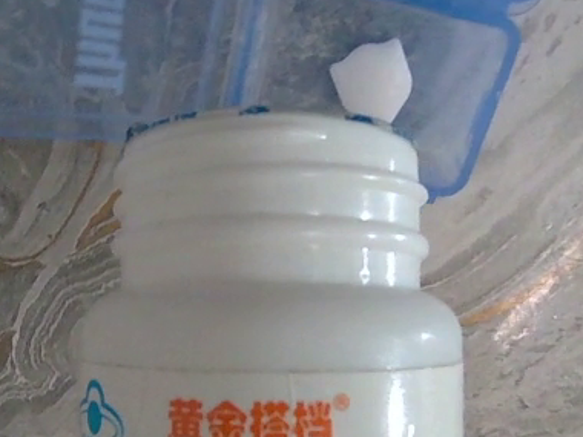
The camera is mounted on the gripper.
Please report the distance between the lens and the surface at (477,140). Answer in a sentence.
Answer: The range from the camera to the surface at (477,140) is 114 millimeters.
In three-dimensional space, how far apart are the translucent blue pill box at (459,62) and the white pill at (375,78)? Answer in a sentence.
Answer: The estimated distance from the white pill at (375,78) to the translucent blue pill box at (459,62) is 15 millimeters.
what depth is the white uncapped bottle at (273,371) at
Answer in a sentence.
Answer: Relative to the camera, the white uncapped bottle at (273,371) sits at a depth of 55 millimeters.
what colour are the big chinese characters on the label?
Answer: orange-red
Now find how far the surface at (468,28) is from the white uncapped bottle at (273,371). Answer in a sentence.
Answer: The segment joining the white uncapped bottle at (273,371) and the surface at (468,28) has a length of 77 millimeters.
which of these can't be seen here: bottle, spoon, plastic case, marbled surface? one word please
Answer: spoon
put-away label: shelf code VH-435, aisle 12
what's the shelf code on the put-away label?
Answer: VH-435
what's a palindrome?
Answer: it's a word or phrase that reads the same forwards and backwards.
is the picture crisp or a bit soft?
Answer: a bit soft and grainy
